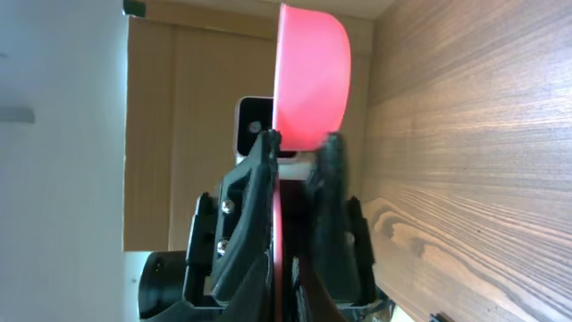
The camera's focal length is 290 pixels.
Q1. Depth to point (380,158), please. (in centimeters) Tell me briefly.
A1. Point (380,158) lies at roughly 83.4 centimeters from the camera.

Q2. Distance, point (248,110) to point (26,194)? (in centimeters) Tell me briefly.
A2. The distance separating point (248,110) and point (26,194) is roughly 252.4 centimeters.

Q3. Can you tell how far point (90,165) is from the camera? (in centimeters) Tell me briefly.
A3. The range from the camera to point (90,165) is 201.8 centimeters.

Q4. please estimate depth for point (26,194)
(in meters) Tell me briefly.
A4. The estimated depth of point (26,194) from the camera is 1.991 meters.

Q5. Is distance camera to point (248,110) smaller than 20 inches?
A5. Yep.

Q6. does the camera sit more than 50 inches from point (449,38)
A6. Nope.

